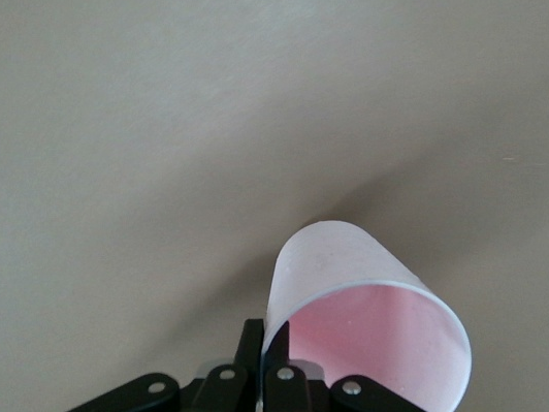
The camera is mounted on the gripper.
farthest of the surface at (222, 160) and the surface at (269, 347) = surface at (222, 160)
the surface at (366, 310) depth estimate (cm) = 20.8
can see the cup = yes
